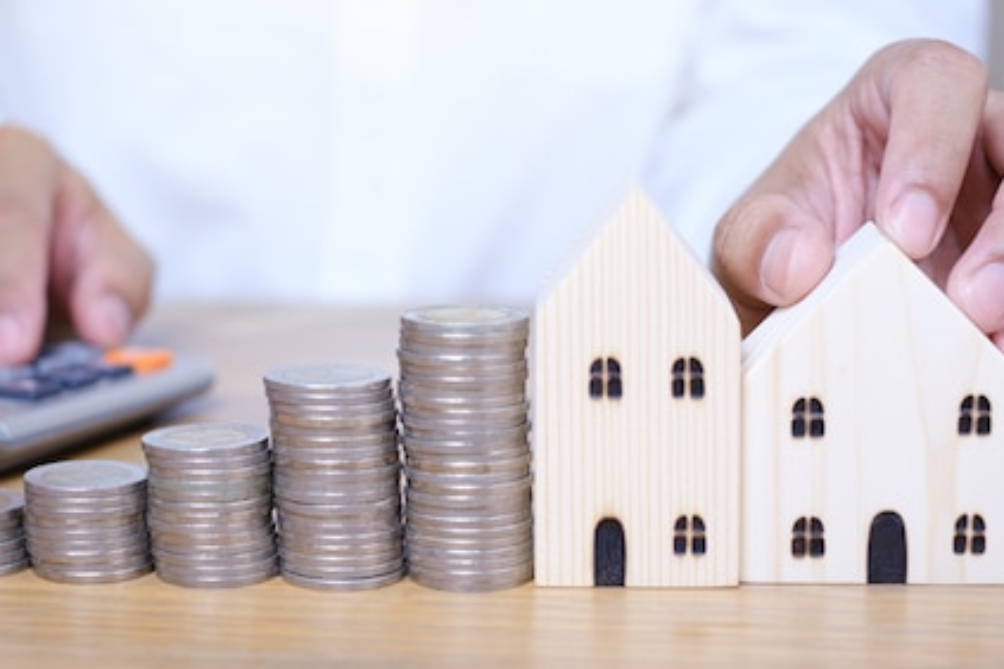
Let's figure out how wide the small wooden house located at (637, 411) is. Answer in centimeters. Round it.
About 4 centimeters.
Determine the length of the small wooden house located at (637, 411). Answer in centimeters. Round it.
About 7 centimeters.
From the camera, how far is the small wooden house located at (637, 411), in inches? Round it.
About 19 inches.
